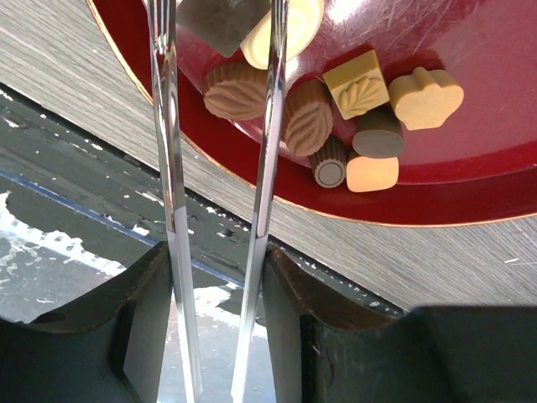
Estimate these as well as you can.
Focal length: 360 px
| the red plate near (492,167) L/R | right |
